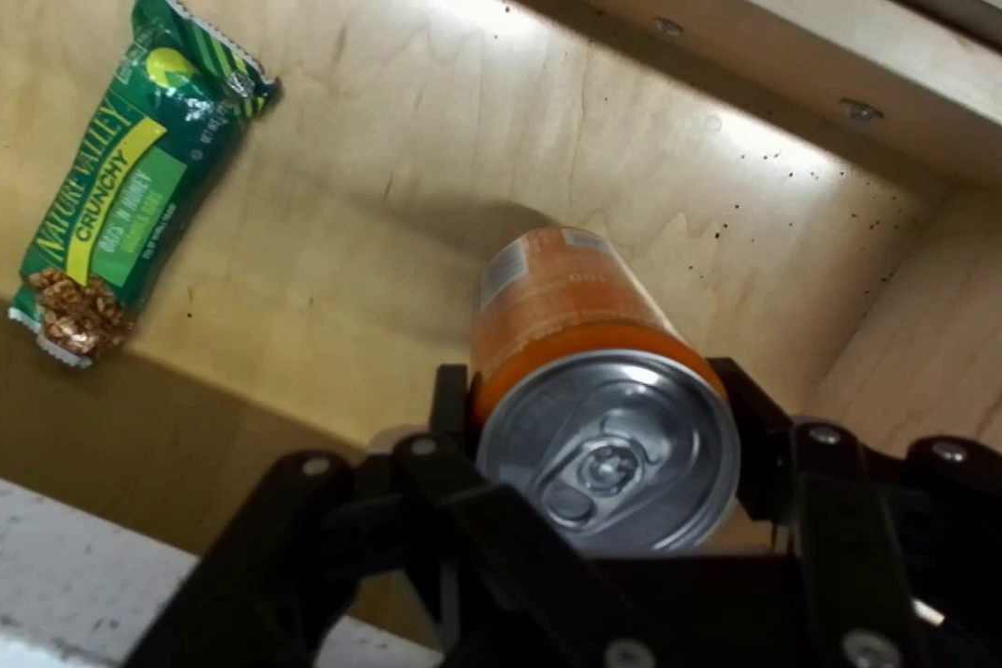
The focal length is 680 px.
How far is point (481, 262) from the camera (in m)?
0.26
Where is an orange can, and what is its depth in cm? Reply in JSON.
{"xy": [568, 304], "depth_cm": 15.4}
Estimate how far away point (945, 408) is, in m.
0.20
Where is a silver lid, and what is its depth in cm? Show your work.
Position in the image: (609, 439)
Endpoints: (529, 376), (717, 525)
Span in the image = √((717 − 529)² + (525 − 376)²) = 240 px
Real span ≈ 5.2 cm
Depth = focal length × real span ÷ span in the image = 680 × 5.2 ÷ 240 = 14.7 cm
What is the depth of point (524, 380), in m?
0.14
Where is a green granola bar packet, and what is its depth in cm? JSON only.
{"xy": [188, 91], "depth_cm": 22.5}
